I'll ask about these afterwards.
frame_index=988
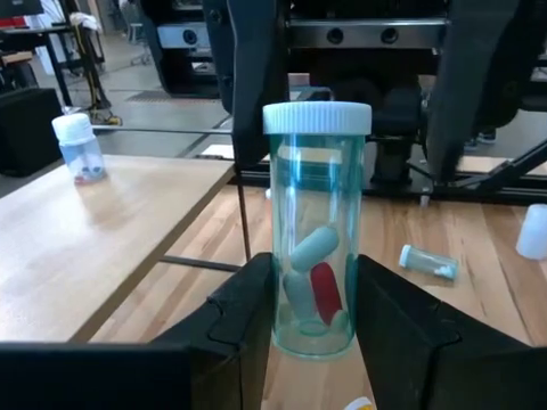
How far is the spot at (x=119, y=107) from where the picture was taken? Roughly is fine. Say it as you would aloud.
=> one hundred sixty-eight inches
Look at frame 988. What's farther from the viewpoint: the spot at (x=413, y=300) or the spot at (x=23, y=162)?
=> the spot at (x=23, y=162)
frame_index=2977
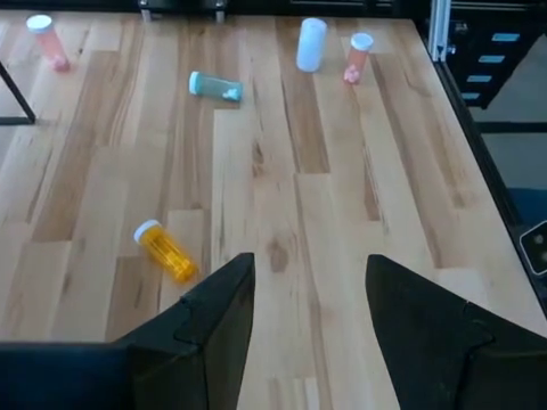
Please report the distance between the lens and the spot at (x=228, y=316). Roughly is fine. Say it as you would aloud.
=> three inches
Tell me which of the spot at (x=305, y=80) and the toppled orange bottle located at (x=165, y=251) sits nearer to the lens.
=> the toppled orange bottle located at (x=165, y=251)
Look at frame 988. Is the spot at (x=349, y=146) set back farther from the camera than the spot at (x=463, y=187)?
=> no
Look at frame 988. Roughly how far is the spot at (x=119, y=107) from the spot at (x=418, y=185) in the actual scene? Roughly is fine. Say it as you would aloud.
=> one hundred seventy-one inches
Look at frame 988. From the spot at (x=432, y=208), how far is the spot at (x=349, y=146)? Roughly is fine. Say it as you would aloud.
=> twenty inches
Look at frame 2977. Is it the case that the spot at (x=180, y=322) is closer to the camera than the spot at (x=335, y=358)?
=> yes
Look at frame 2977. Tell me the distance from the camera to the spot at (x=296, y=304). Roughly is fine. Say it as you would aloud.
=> thirteen inches
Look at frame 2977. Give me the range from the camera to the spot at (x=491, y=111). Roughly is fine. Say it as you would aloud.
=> sixty-seven inches
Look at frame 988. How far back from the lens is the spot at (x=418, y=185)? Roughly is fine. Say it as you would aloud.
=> twenty-three inches
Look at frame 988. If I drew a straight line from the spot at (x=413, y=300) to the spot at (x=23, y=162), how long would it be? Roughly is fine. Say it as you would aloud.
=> one hundred twenty-seven inches
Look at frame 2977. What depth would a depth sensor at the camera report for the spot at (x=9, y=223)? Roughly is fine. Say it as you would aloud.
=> fourteen inches
